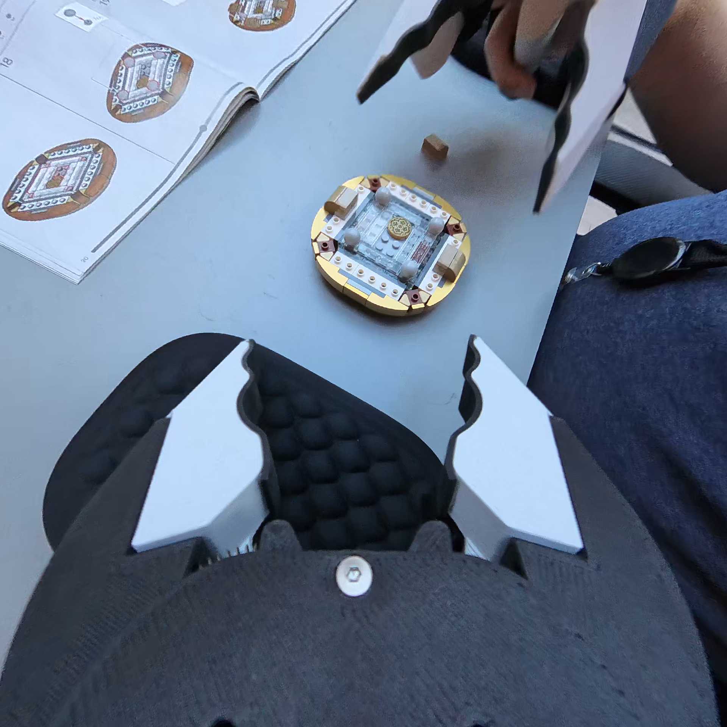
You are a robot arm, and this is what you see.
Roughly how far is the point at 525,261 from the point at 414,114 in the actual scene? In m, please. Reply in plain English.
A string stretched from the point at 525,261 to the point at 414,114 would measure 0.161 meters.

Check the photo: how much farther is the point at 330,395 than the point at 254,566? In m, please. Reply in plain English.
The depth gap between the point at 254,566 and the farther point at 330,395 is 0.109 meters.

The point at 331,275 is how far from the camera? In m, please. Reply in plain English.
The distance between the lens and the point at 331,275 is 0.183 meters.

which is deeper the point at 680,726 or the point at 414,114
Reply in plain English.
Of the two, the point at 680,726 and the point at 414,114, the farther is the point at 414,114.

